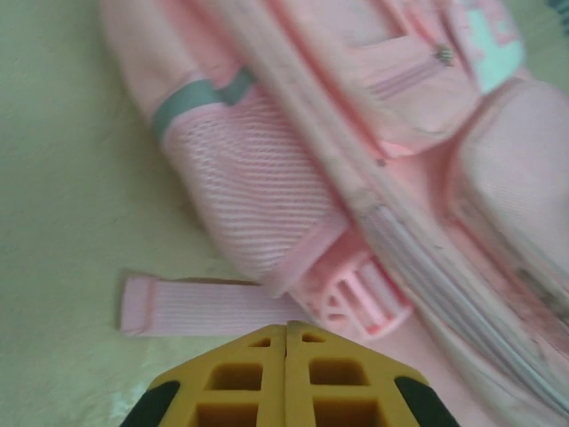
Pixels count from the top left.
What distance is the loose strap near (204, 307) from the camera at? 17.6 centimeters
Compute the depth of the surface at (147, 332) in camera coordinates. 16.0 centimeters
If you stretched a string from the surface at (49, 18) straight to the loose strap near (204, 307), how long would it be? 15.8 centimeters
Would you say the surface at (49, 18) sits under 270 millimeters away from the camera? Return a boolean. True
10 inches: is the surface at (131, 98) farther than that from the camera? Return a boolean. False
